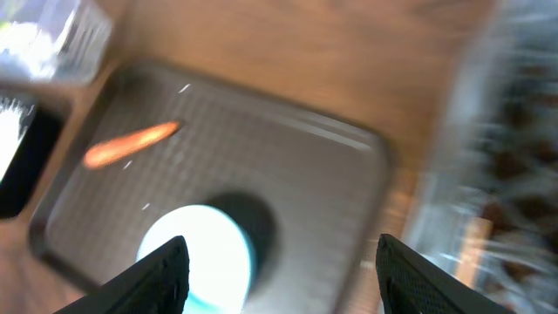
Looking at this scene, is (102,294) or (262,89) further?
(262,89)

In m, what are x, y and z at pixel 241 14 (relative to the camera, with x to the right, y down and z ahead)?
(-0.048, -0.196, 0.390)

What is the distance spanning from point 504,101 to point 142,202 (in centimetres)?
41.5

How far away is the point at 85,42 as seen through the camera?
416 millimetres

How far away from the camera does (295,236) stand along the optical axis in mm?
300

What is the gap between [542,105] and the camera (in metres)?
0.266

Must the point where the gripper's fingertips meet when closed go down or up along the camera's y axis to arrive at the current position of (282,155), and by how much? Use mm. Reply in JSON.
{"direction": "up", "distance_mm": 35}

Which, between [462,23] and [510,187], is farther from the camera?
[462,23]

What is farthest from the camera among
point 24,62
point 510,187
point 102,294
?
point 24,62

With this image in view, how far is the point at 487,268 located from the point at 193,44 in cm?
42.3

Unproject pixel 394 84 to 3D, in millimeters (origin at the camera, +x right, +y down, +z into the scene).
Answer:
(132, -80, 316)

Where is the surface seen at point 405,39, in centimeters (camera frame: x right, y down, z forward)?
(15.0, -13.5, 32.6)

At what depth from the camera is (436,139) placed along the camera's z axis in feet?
0.950

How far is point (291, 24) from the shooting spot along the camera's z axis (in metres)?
0.367

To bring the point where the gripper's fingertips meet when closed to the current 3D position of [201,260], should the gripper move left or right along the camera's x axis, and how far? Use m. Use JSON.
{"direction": "left", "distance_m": 0.077}

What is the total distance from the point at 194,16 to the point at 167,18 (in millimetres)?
46

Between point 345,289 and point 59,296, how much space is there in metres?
0.352

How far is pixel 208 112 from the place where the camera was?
36.2 cm

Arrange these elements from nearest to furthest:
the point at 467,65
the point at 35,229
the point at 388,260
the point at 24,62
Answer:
the point at 388,260 < the point at 467,65 < the point at 35,229 < the point at 24,62

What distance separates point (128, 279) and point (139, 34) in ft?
1.494

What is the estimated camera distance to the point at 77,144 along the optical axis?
40.2cm

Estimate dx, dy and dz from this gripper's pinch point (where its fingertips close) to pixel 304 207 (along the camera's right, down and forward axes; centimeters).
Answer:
(3.1, 2.1, 21.1)

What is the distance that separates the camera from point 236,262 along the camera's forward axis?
280 millimetres

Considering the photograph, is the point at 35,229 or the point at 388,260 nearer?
the point at 388,260

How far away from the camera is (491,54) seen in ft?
0.936

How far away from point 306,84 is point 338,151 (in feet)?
0.304

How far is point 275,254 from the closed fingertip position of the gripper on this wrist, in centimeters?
21.7
